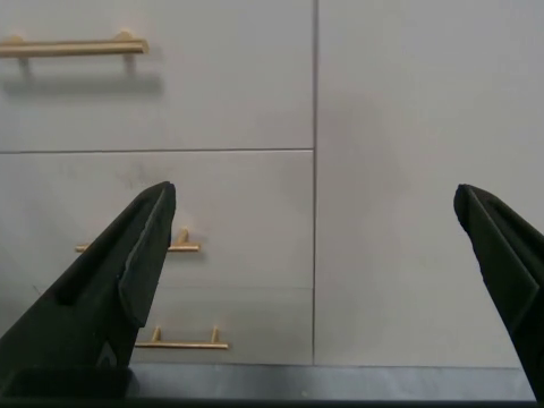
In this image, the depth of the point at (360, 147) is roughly 34 cm.
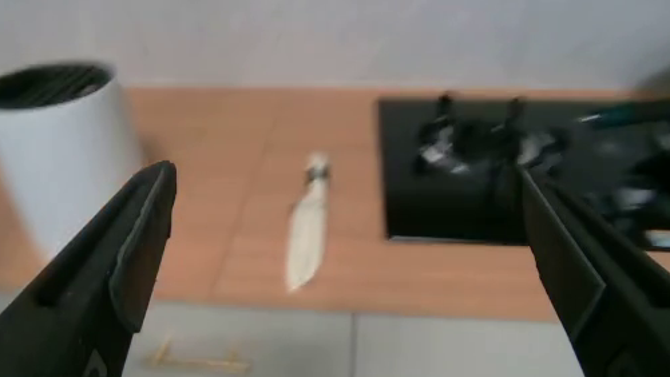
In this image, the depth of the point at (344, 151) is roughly 71 cm.
